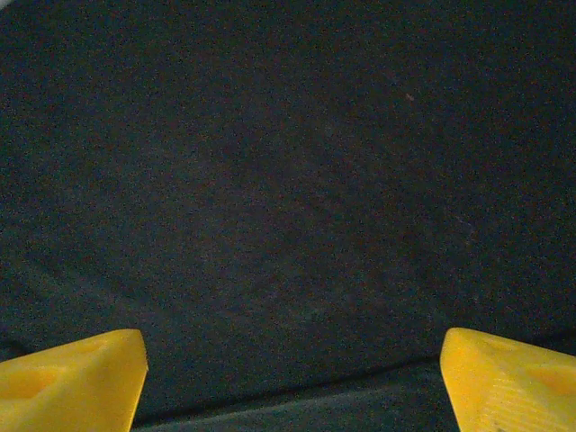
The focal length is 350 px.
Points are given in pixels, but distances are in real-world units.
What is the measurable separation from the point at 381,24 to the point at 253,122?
6.7cm

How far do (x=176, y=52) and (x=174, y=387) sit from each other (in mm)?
225

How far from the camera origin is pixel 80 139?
0.673 ft

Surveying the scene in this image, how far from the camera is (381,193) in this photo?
0.500 feet

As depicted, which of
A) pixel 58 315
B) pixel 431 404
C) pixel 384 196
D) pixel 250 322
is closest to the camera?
pixel 384 196

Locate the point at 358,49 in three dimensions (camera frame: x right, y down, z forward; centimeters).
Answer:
(2.6, -6.3, 13.6)

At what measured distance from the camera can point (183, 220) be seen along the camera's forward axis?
0.198 m

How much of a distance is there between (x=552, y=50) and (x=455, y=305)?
0.345ft

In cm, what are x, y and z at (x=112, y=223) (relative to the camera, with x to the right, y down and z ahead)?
(-11.3, 0.7, 22.0)

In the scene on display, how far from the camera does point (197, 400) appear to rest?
0.251 meters

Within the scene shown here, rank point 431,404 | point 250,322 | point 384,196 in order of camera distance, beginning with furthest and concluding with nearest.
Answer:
point 250,322 > point 431,404 > point 384,196

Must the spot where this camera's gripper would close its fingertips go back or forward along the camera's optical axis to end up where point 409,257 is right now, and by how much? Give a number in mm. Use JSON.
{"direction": "forward", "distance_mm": 65}

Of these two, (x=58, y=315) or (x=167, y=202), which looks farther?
(x=58, y=315)

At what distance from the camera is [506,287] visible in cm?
14.7

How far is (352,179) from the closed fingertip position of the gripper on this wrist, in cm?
8.4

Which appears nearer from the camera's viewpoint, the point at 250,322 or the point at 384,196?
the point at 384,196

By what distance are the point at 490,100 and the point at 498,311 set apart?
0.089 m

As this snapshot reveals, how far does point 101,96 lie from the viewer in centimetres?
18.9

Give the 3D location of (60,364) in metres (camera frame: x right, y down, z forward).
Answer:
(-0.047, 0.031, 0.071)

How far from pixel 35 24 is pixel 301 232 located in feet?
0.594

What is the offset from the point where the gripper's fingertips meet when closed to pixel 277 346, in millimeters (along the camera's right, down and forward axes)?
(-9, 43, 112)

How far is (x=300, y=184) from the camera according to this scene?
165 millimetres

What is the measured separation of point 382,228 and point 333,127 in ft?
0.163

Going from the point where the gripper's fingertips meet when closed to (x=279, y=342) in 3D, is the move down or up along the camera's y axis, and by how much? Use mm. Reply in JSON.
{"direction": "down", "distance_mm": 40}

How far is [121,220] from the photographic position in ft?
0.708

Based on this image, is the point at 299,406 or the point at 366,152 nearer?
the point at 366,152

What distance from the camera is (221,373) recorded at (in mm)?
231
